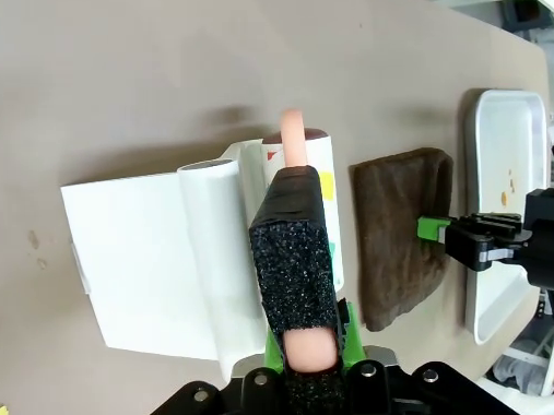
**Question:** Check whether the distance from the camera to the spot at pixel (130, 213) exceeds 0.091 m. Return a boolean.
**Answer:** True

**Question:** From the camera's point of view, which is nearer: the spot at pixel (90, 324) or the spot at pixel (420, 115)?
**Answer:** I'd say the spot at pixel (90, 324).

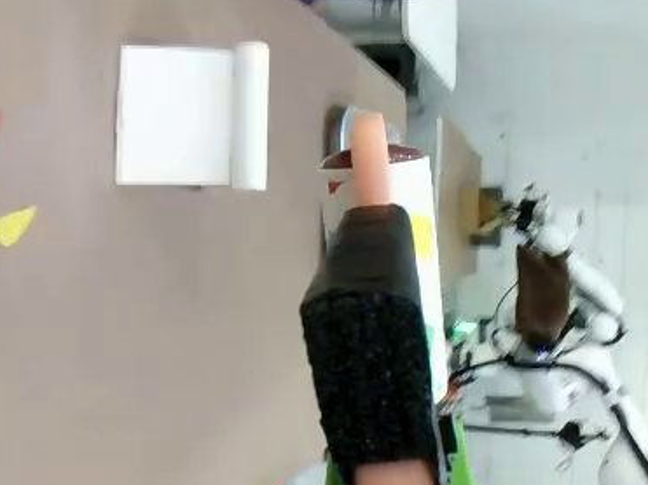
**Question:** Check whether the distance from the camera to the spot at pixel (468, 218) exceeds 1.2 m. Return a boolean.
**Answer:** True

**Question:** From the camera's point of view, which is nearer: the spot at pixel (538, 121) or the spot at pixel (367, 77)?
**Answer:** I'd say the spot at pixel (367, 77).

